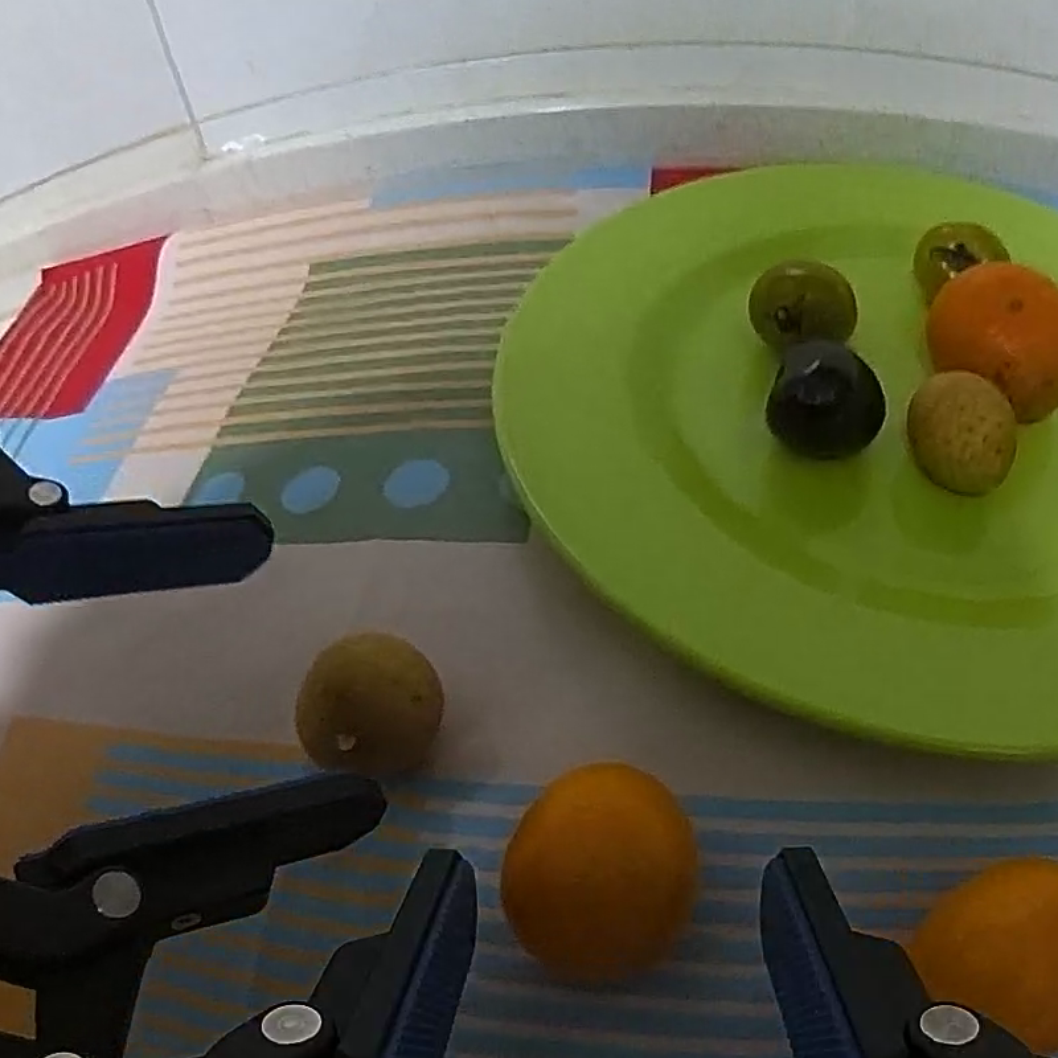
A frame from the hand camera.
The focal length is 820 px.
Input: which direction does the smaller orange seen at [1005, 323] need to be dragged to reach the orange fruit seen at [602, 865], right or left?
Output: Left
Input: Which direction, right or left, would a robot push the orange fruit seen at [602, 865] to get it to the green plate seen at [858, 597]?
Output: Right
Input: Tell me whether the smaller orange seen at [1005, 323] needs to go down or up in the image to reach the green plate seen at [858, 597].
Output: Down
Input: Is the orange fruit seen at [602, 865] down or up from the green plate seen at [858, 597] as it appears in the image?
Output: Down
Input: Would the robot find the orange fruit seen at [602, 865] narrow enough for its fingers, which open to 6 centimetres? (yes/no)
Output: Yes
